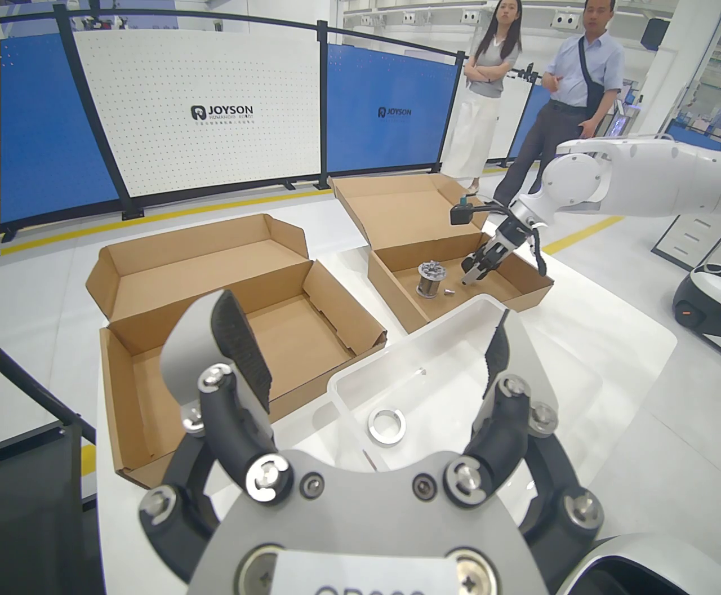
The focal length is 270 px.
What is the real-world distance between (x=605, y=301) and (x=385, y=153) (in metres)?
2.150

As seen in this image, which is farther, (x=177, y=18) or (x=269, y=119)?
(x=269, y=119)

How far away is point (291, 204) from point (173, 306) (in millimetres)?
1785

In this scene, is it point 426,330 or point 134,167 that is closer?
point 426,330

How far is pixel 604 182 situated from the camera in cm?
35.9

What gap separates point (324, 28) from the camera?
154.8 cm

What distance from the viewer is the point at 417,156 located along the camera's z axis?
2.458m

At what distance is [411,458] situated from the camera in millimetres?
334

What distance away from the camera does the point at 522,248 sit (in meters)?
0.742

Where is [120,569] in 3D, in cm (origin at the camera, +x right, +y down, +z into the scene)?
(-23.4, 26.3, 22.9)

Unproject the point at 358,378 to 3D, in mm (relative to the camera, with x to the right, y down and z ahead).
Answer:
(-2, 98, 334)

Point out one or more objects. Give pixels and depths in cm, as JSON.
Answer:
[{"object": "hub", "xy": [430, 277], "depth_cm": 50.9}]

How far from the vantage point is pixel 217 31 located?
4.593 ft

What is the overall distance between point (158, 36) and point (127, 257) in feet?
5.453

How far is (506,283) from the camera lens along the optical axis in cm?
60.5

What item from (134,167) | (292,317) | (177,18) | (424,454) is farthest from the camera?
(134,167)

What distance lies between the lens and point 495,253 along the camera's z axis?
495mm

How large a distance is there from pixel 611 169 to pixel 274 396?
0.556 meters
